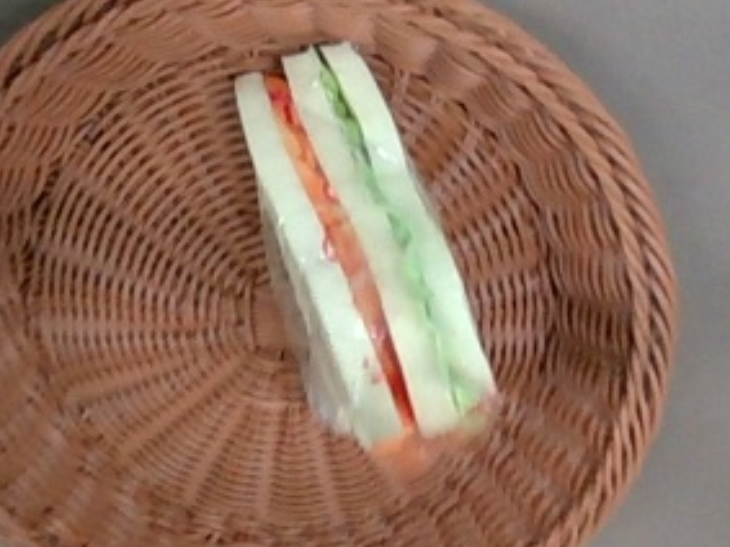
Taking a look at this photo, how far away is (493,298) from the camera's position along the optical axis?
40.8cm

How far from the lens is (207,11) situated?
1.110 ft

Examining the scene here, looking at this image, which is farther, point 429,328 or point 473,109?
point 473,109

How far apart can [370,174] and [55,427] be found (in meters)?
0.191

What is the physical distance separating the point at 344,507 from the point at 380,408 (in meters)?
0.160

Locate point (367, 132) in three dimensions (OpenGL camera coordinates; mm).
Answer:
(1, 48, -343)

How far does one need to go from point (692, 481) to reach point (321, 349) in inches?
8.86

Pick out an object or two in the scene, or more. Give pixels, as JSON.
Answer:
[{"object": "basket", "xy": [282, 308]}]

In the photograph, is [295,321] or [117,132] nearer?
[295,321]

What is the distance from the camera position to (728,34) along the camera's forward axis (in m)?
0.386

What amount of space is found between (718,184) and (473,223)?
0.333 feet

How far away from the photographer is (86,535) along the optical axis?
422 millimetres

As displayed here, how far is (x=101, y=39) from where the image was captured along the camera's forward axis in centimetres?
33.9

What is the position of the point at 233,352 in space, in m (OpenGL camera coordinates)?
(-0.055, -0.033, -0.415)

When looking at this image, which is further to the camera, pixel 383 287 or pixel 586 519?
pixel 586 519

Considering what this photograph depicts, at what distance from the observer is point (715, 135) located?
0.401m

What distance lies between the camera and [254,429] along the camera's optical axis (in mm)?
431

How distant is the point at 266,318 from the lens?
0.407 metres
